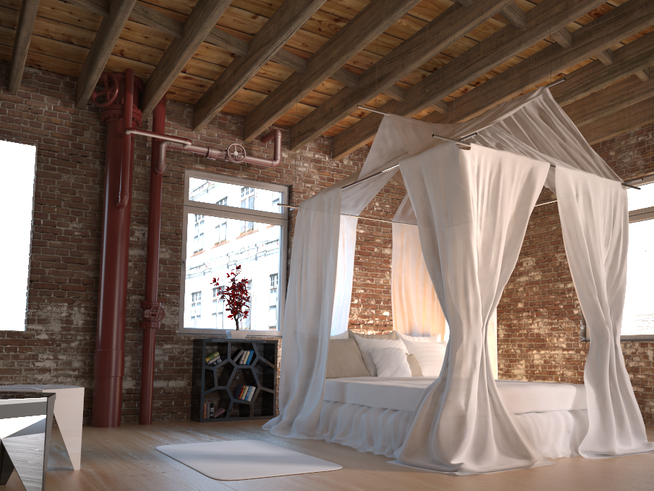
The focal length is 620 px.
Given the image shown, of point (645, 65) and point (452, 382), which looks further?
point (645, 65)

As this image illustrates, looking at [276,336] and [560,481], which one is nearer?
[560,481]

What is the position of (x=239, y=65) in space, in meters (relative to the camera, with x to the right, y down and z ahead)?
(-0.81, -1.64, 5.87)

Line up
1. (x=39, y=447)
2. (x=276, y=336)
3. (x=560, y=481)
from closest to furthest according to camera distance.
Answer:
(x=39, y=447) < (x=560, y=481) < (x=276, y=336)

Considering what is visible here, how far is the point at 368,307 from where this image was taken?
7.76 m

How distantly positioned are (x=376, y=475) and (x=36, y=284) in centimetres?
394

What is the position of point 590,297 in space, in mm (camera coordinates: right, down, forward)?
(1995, 392, 4619)

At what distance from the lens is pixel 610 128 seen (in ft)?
23.3

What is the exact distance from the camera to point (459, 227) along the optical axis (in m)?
4.01

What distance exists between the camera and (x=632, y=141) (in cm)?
689

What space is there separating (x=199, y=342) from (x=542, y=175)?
3766 millimetres

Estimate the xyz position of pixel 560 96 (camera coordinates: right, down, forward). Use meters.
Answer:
(2.34, -1.48, 6.29)

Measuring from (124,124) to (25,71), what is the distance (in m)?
1.06

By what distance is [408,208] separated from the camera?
6.40 m

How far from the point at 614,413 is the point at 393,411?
1686 mm

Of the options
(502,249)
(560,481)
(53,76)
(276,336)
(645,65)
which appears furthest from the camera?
(276,336)

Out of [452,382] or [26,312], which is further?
[26,312]

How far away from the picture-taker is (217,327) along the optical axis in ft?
22.4

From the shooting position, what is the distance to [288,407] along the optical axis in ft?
17.5

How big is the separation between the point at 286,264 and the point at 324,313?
2.14 m

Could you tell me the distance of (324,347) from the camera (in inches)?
203

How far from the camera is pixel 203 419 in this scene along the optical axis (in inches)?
244

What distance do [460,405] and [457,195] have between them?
1344 millimetres
